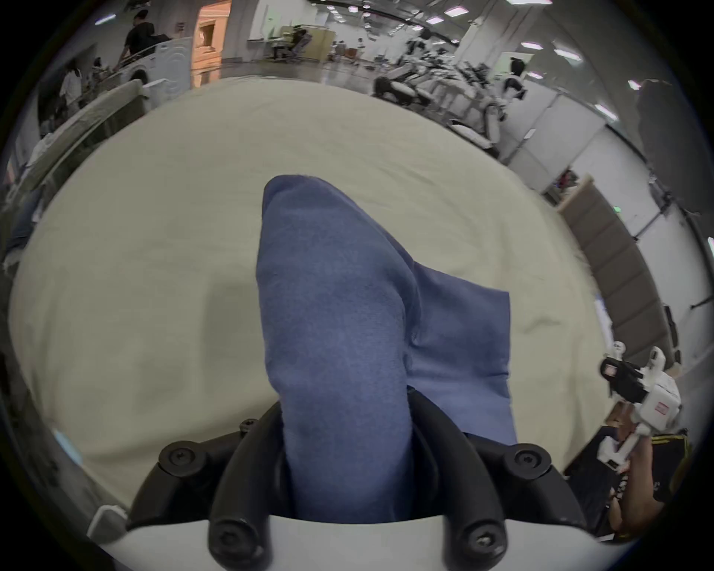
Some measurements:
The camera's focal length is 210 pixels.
The point at (x=226, y=166) has a depth from the camera of 0.209 m.
The camera's distance to the point at (x=521, y=193) comes out to 0.610 m.
Judging by eye, the point at (x=174, y=274) is 0.133 m from the camera.
